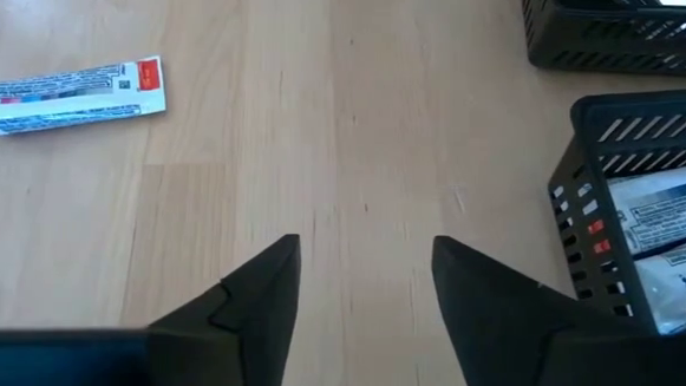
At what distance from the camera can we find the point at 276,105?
0.194 meters

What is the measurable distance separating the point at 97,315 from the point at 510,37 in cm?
24.4

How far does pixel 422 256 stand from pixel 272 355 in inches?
4.12

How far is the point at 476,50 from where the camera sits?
0.205 m

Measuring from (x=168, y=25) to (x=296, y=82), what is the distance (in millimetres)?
85

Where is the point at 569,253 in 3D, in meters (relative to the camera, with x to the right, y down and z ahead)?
(0.094, 0.025, 0.161)

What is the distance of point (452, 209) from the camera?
0.175 metres

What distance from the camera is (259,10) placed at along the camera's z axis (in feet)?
0.707

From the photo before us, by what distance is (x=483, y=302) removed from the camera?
0.258 feet

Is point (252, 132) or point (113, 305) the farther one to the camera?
point (252, 132)

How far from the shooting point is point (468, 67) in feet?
0.659

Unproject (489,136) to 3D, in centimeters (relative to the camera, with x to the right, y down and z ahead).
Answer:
(7.1, -2.8, 18.8)

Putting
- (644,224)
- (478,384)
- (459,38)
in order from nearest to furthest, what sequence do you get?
(478,384), (644,224), (459,38)

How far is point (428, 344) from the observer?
0.156 metres

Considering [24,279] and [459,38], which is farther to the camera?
[459,38]

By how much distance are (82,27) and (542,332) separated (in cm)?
26.3

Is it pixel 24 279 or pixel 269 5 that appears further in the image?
pixel 269 5

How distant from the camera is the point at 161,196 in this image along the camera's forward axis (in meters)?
0.178

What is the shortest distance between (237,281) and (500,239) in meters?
0.132

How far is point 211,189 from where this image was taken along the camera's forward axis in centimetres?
17.9

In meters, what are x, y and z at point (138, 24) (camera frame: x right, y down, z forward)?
(-0.117, -0.096, 0.213)

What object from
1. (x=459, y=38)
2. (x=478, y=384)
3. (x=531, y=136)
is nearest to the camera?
(x=478, y=384)
